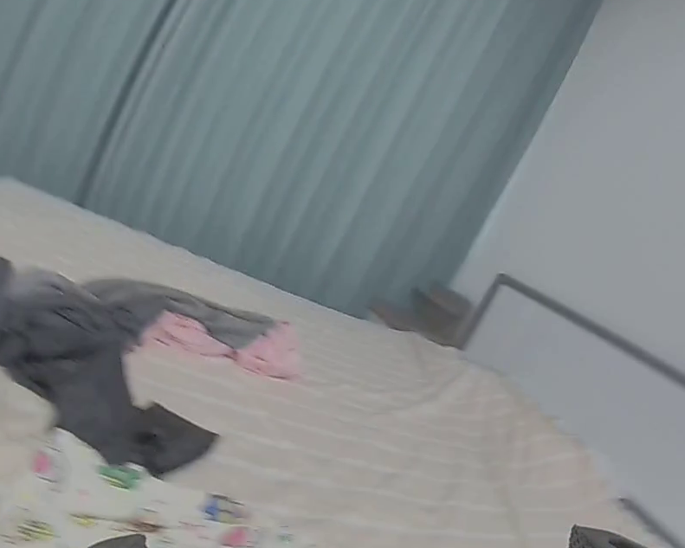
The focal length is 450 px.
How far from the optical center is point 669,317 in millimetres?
1311

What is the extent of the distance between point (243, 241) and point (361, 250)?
547 millimetres

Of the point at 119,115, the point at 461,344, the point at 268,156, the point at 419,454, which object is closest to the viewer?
the point at 419,454

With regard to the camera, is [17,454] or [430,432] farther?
[430,432]

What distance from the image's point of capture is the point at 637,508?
1125mm

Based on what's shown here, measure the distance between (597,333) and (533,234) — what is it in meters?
0.631

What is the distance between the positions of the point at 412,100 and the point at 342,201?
545 mm

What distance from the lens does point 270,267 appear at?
1.946 meters

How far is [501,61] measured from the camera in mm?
2002

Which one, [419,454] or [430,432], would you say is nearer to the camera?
[419,454]

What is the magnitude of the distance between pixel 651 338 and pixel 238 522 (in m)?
1.494

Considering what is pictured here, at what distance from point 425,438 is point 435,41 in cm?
167.6

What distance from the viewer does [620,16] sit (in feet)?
6.412

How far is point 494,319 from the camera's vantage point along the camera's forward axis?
1.985 metres

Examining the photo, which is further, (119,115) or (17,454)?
(119,115)

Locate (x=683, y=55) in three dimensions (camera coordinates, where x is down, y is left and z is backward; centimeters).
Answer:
(-99.2, -147.2, -156.8)

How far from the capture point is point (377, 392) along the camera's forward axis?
1.136 meters

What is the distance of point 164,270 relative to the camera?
121.3cm

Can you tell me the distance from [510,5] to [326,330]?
5.807ft

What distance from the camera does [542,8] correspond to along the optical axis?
6.485 feet

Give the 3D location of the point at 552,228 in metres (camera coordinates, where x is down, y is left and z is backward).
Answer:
(-0.215, -0.946, -1.910)

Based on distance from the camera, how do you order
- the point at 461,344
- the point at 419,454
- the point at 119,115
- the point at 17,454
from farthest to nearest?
the point at 461,344
the point at 119,115
the point at 419,454
the point at 17,454

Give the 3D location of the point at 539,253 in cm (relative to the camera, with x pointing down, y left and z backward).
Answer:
(-10.4, -88.6, -193.0)
